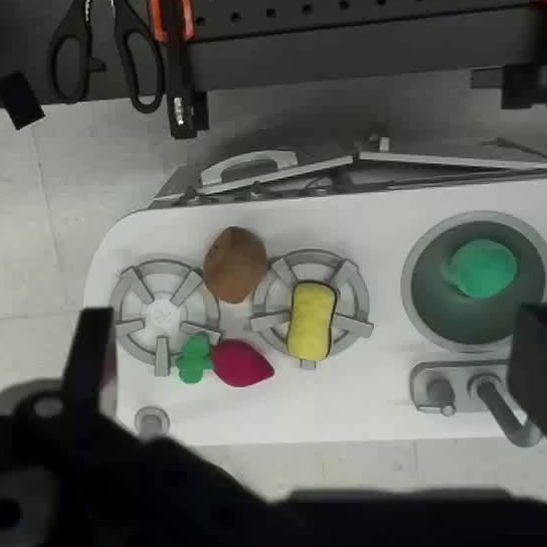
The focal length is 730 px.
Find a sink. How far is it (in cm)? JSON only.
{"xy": [477, 336], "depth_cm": 81.8}
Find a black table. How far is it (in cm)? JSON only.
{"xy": [326, 63], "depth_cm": 67.4}
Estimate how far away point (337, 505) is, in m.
0.097
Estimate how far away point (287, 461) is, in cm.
139.1
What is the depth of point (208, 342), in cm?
83.8
